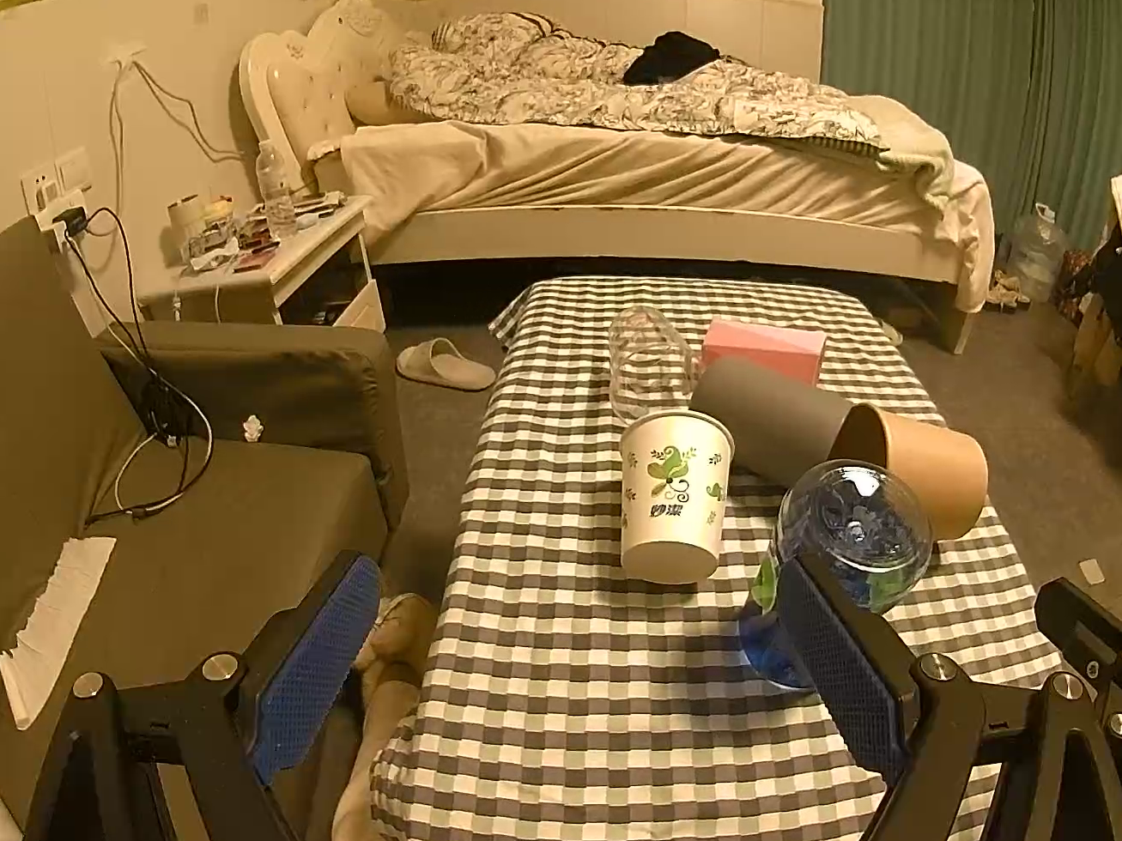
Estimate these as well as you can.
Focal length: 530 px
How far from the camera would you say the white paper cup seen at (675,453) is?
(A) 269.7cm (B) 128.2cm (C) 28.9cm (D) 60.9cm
C
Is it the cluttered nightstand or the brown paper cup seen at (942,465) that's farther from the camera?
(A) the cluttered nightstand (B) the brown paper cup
A
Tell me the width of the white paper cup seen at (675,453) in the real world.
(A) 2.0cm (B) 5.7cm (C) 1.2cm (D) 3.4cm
B
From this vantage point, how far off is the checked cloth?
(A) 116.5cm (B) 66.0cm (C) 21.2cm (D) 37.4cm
C
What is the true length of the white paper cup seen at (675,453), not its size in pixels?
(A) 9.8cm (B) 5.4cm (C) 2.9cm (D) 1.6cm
A
